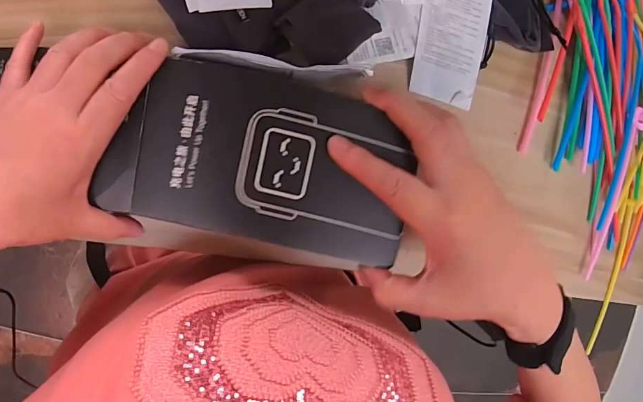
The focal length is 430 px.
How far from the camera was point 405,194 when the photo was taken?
0.238m

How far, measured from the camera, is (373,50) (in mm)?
316

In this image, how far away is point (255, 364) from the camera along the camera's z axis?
20.0 cm

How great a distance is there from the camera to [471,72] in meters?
0.305

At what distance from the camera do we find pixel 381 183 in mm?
242

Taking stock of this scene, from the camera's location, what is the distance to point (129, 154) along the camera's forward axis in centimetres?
23.3

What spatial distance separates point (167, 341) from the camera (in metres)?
0.192

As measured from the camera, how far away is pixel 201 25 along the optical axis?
0.273m

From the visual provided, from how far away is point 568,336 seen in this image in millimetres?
261
